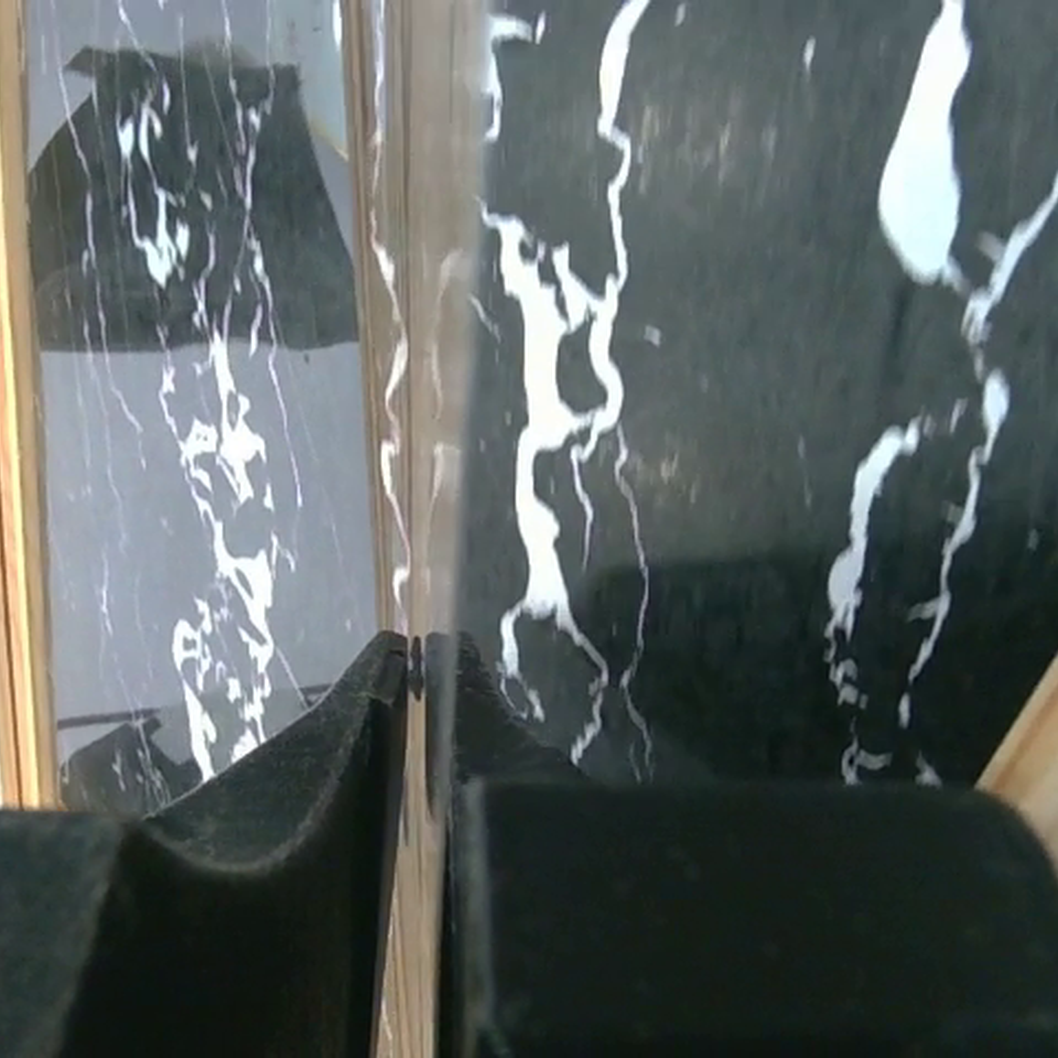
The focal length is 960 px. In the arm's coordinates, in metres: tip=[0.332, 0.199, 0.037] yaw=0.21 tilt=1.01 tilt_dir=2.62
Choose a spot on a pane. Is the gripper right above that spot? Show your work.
Pane: pixel (212, 607)
Spot straight below the gripper: (513, 620)
Error right in the image ~ -0.113 m
Error up in the image ~ -0.028 m
Image right, in the arm's axes = (cos(yaw), sin(yaw)) = (cos(0.21), sin(0.21)) = (0.978, 0.208)
Image up, in the arm's axes = (-sin(yaw), cos(yaw)) = (-0.208, 0.978)
Move = error right * image right + error up * image up = -0.113 * (0.978, 0.208) + (-0.028) * (-0.208, 0.978) = (-0.105, -0.051) m
Target = tip + move = (0.332, 0.199) + (-0.105, -0.051) = (0.227, 0.148) m
Length of the move = sqrt((-0.105)**2 + (-0.051)**2) = 0.117 m
Lined up (within 0.02 m)? 0.117 >= 0.02, so no
